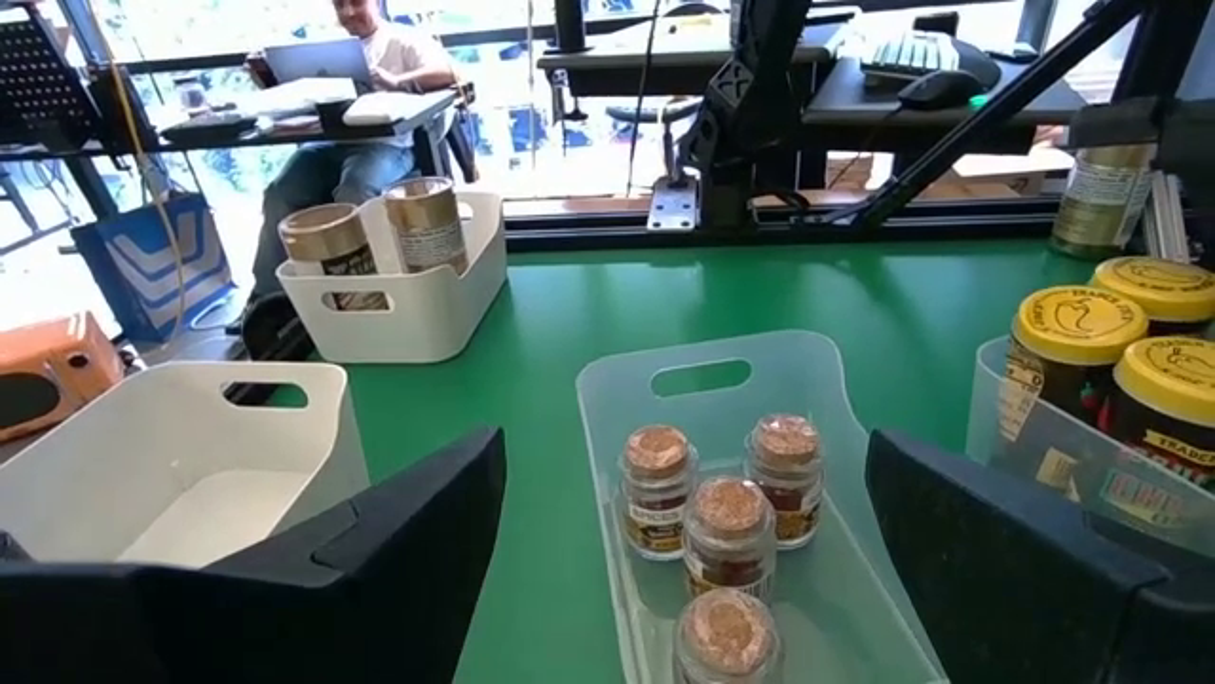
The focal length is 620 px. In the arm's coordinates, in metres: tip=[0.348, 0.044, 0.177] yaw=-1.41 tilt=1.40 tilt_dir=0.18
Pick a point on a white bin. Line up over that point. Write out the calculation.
White bin: at (175, 474)
Spot straight below the gripper: below the image
Error right in the image ≈ -0.294 m
Error up in the image ≈ 0.199 m
Image right, in the arm's axes = (cos(yaw), sin(yaw)) = (cos(-1.41), sin(-1.41)) = (0.160, -0.987)
Image up, in the arm's axes = (-sin(yaw), cos(yaw)) = (0.987, 0.160)
Move = error right × image right + error up × image up = -0.294 × (0.160, -0.987) + 0.199 × (0.987, 0.160) = (0.149, 0.322) m
New position = tip + move = (0.348, 0.044) + (0.149, 0.322) = (0.497, 0.366) m
Length of the move = √(0.149² + 0.322²) = 0.355 m
Lined up before moving (within 0.02 m)? 0.355 ≥ 0.02, so no
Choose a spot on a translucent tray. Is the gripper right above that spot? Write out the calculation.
Translucent tray: at (855, 637)
Spot straight below the gripper: below the image
Error right in the image ≈ 0.081 m
Error up in the image ≈ 0.089 m
Image right, in the arm's axes = (cos(yaw), sin(yaw)) = (cos(-1.41), sin(-1.41)) = (0.160, -0.987)
Image up, in the arm's axes = (-sin(yaw), cos(yaw)) = (0.987, 0.160)
Move = error right × image right + error up × image up = 0.081 × (0.160, -0.987) + 0.089 × (0.987, 0.160) = (0.101, -0.066) m
New position = tip + move = (0.348, 0.044) + (0.101, -0.066) = (0.449, -0.022) m
Length of the move = √(0.101² + (-0.066)²) = 0.121 m
Lined up (within 0.02 m)? 0.121 ≥ 0.02, so no
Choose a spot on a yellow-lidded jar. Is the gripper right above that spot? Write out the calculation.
Yellow-lidded jar: at (1166, 285)
Spot straight below the gripper: below the image
Error right in the image ≈ 0.246 m
Error up in the image ≈ 0.181 m
Image right, in the arm's axes = (cos(yaw), sin(yaw)) = (cos(-1.41), sin(-1.41)) = (0.160, -0.987)
Image up, in the arm's axes = (-sin(yaw), cos(yaw)) = (0.987, 0.160)
Move = error right × image right + error up × image up = 0.246 × (0.160, -0.987) + 0.181 × (0.987, 0.160) = (0.218, -0.214) m
New position = tip + move = (0.348, 0.044) + (0.218, -0.214) = (0.566, -0.170) m
Length of the move = √(0.218² + (-0.214)²) = 0.305 m
Lined up (within 0.02 m)? 0.305 ≥ 0.02, so no
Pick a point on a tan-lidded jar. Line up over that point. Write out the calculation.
Tan-lidded jar: at (420, 200)
Spot straight below the gripper: below the image
Error right in the image ≈ -0.172 m
Error up in the image ≈ 0.396 m
Image right, in the arm's axes = (cos(yaw), sin(yaw)) = (cos(-1.41), sin(-1.41)) = (0.160, -0.987)
Image up, in the arm's axes = (-sin(yaw), cos(yaw)) = (0.987, 0.160)
Move = error right × image right + error up × image up = -0.172 × (0.160, -0.987) + 0.396 × (0.987, 0.160) = (0.363, 0.233) m
New position = tip + move = (0.348, 0.044) + (0.363, 0.233) = (0.711, 0.277) m
Length of the move = √(0.363² + 0.233²) = 0.431 m
Lined up before moving (within 0.02 m)? 0.431 ≥ 0.02, so no
